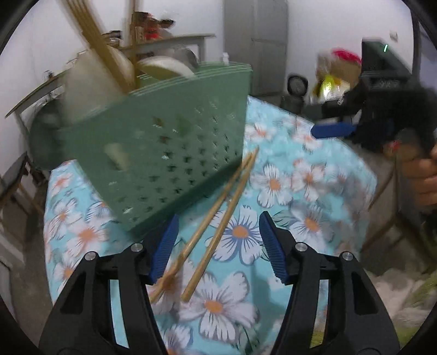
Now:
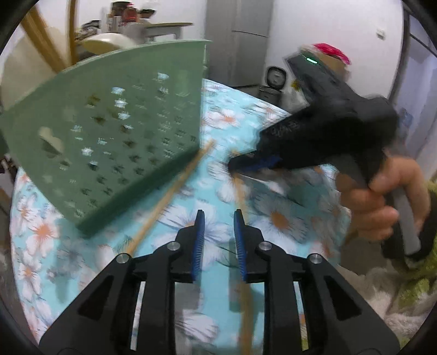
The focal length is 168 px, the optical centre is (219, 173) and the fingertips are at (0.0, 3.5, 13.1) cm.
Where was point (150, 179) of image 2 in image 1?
[198, 188]
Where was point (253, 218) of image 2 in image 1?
[290, 221]
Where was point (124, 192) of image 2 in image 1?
[176, 200]
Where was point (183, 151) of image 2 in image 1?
[227, 164]
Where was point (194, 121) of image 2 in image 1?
[239, 138]
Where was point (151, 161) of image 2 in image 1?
[202, 173]
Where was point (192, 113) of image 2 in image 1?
[238, 132]
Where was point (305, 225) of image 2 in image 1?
[332, 227]
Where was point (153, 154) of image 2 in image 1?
[204, 167]
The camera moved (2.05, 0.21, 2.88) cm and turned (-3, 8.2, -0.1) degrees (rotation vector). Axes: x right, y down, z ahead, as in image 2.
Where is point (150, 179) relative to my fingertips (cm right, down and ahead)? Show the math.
Match in image 1: (198, 188)
Lens distortion: too large to triangulate
Depth ≈ 16.4 cm
Right of the camera ≈ -7.2 cm
Down from the camera ≈ 0.5 cm
From the fingertips = (right, down, depth) − fingertips = (-7.2, 0.5, 16.4) − (0.0, 3.5, 13.1) = (-7.2, -3.0, 3.3) cm
Between the fingers? no
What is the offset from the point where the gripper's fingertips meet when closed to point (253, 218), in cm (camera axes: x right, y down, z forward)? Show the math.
Match in image 1: (290, 221)
Lens distortion: small
Corrected for the turn = (290, 221) rotated by (3, -8.2, 0.1) degrees = (262, 210)
Disparity in x = 262 − 253 = 9 px, too small to triangulate
Depth ≈ 15.5 cm
Right of the camera ≈ 3.3 cm
Down from the camera ≈ 4.3 cm
From the fingertips = (right, down, depth) − fingertips = (3.3, 4.3, 15.5) − (0.0, 3.5, 13.1) = (3.3, 0.8, 2.4) cm
Between the fingers? no
